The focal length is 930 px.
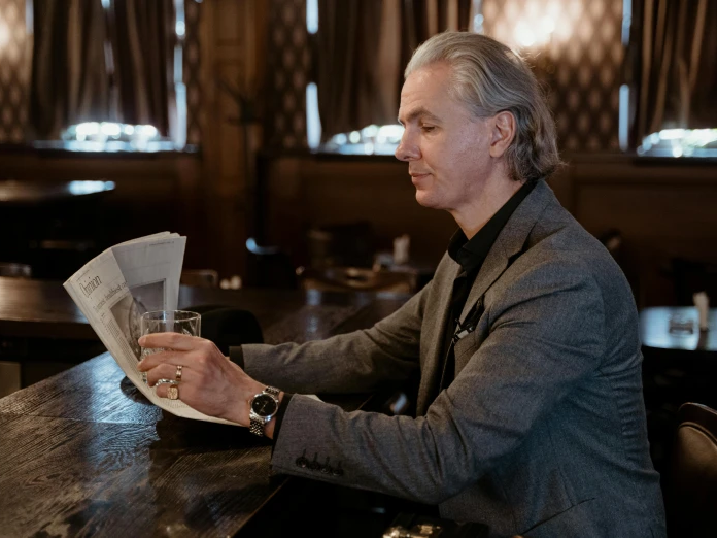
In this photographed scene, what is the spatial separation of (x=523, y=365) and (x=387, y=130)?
566cm

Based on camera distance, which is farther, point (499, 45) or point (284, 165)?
point (284, 165)

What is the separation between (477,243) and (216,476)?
2.14 ft

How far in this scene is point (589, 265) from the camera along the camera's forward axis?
156cm

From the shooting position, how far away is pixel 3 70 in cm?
767

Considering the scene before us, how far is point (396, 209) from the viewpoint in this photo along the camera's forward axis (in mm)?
7036

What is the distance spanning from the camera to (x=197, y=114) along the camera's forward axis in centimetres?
734

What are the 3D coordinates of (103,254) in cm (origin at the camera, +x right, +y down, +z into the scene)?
(-45, -3, 165)

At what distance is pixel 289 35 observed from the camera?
7.06 meters

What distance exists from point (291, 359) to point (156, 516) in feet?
2.31

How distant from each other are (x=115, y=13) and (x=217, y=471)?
6.55m

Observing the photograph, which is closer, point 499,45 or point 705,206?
point 499,45

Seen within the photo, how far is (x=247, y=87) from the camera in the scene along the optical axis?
7.02 m

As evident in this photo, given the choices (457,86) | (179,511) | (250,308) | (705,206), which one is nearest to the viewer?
(179,511)

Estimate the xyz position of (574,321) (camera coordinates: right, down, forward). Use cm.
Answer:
(35, 8, 149)

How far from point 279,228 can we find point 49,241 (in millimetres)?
1914

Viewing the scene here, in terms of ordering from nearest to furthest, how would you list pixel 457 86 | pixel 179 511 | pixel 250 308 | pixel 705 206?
pixel 179 511, pixel 457 86, pixel 250 308, pixel 705 206

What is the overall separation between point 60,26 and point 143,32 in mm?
752

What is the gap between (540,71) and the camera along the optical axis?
647 centimetres

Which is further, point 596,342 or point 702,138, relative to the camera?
point 702,138

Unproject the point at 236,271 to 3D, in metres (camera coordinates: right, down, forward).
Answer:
(-0.97, 0.02, 7.35)

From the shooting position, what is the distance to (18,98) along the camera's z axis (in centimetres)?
768

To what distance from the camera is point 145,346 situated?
1.57 meters
